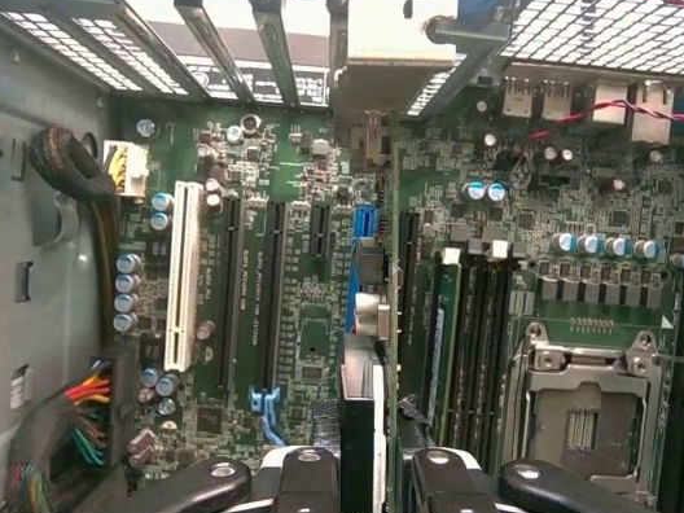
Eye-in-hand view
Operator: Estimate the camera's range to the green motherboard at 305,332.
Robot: 0.245 m
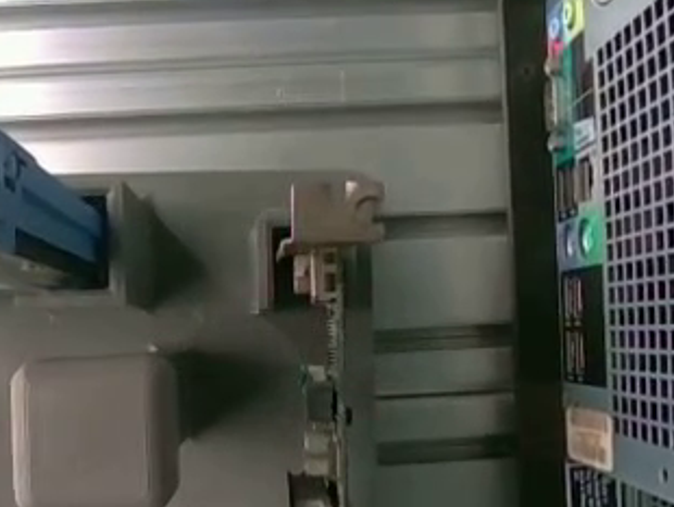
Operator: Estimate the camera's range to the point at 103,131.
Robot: 0.305 m
